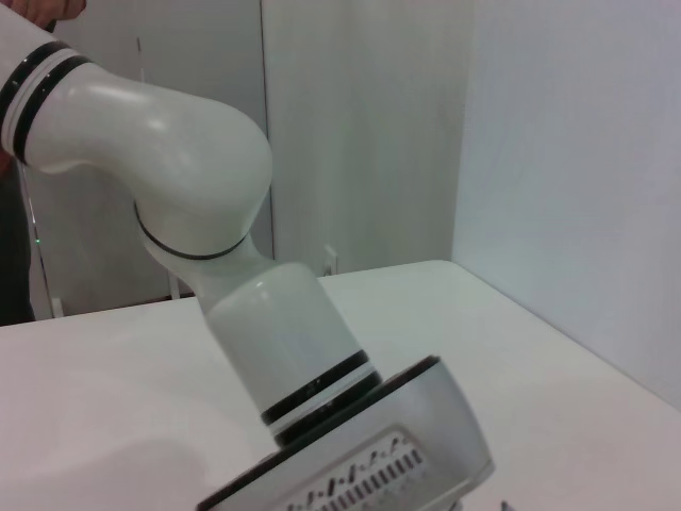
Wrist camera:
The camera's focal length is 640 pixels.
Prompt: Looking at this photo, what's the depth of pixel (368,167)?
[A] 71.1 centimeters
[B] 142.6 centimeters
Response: [B] 142.6 centimeters

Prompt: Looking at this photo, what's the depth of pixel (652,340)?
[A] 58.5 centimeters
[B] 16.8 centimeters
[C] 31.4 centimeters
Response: [A] 58.5 centimeters

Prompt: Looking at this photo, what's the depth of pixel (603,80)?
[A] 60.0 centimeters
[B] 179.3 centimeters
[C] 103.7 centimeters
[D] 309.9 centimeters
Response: [A] 60.0 centimeters

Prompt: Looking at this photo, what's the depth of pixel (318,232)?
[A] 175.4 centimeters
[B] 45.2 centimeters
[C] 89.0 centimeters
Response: [A] 175.4 centimeters

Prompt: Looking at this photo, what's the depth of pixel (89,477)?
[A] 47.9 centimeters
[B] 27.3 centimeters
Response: [A] 47.9 centimeters

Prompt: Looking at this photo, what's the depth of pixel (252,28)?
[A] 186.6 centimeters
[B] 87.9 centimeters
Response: [A] 186.6 centimeters

